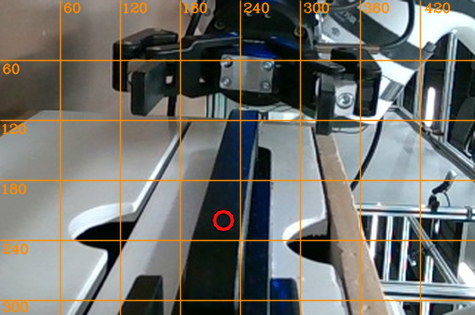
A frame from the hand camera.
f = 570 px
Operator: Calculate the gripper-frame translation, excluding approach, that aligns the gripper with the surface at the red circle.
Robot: Right 0.3 centimetres, up 2.7 centimetres.
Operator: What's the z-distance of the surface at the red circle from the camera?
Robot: 16.1 centimetres.
